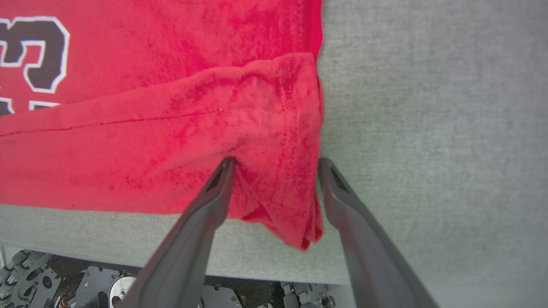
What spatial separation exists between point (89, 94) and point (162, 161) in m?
0.055

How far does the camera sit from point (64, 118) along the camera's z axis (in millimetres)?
113

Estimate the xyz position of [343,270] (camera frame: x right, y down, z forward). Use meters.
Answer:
(0.041, 0.068, 0.120)

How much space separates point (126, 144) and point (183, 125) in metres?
0.035

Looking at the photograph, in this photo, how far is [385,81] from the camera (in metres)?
0.097

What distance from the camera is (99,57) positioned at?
0.107m

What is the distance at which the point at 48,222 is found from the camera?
0.137 metres

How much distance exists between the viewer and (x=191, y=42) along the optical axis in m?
0.101

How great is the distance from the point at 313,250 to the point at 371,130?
74 millimetres

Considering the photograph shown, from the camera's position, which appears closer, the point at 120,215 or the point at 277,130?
the point at 277,130

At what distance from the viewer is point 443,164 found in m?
0.099

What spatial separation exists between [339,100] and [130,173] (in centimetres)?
11.9

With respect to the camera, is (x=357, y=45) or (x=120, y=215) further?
(x=120, y=215)

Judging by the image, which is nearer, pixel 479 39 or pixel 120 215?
pixel 479 39

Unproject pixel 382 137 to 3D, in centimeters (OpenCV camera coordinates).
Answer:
(5.3, -0.7, 10.0)

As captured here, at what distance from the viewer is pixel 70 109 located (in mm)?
111

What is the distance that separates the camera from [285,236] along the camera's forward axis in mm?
108

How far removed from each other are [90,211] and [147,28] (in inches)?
4.59

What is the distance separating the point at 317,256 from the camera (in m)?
0.120

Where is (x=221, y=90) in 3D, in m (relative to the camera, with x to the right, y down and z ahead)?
(-0.025, -0.030, 0.101)

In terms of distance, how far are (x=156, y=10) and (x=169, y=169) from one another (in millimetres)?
80
